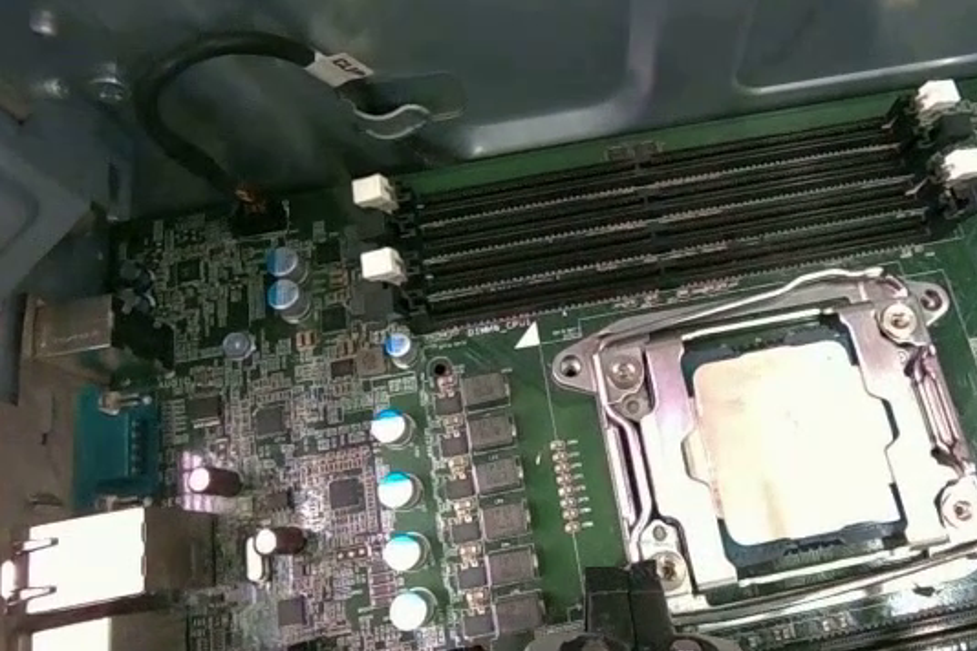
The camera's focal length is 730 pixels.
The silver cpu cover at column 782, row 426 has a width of 83 millimeters.
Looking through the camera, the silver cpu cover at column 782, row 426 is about 168 millimeters away.
